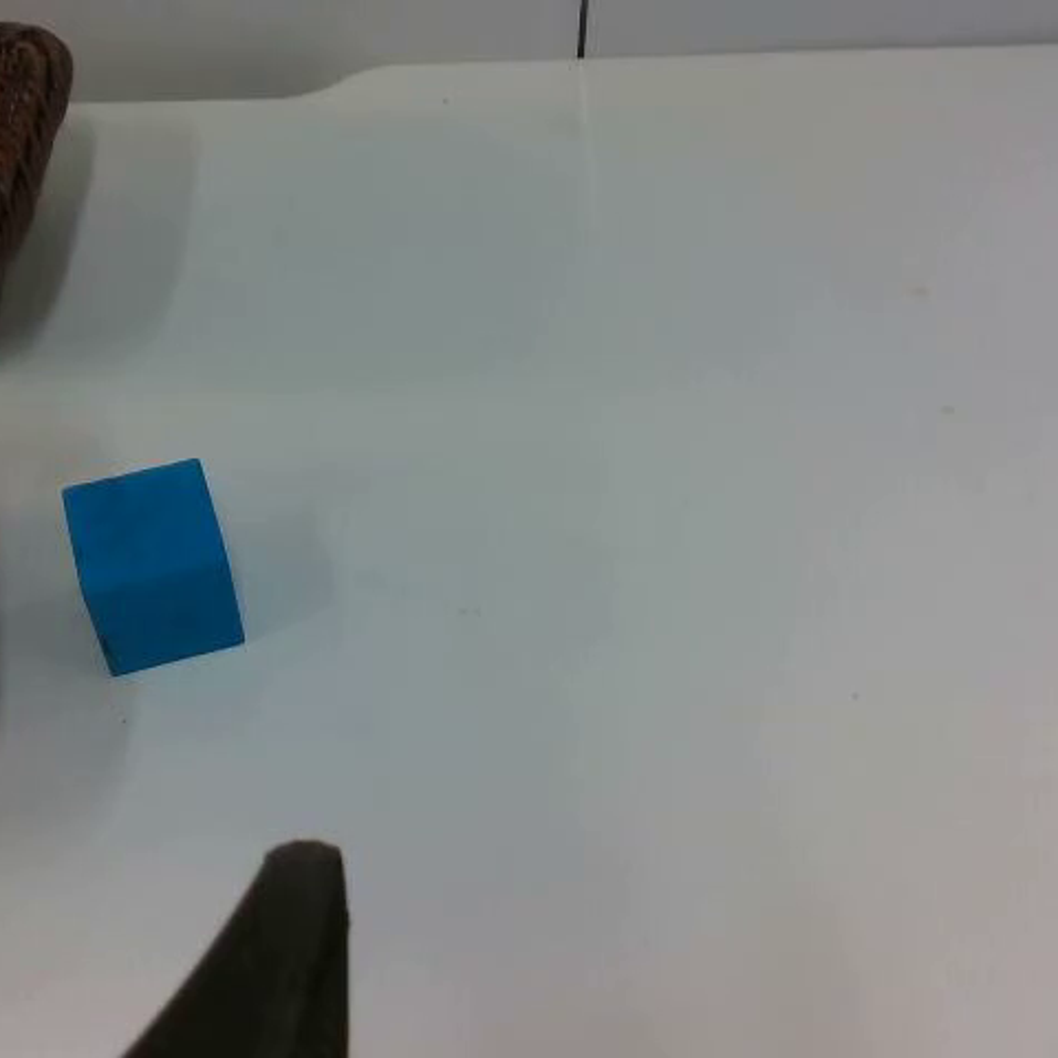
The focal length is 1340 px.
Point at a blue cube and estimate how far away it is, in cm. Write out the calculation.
Position in the image: (146, 538)
Edges: (130, 475), (175, 659)
Apparent size = √((175 - 130)² + (659 - 475)²) = 189 px
True size ≈ 6.6 cm
Depth = focal length · true size / apparent size = 1340 · 6.6 / 189 = 46.8 cm
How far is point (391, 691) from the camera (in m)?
0.465
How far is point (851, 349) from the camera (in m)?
0.570
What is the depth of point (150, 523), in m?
0.454
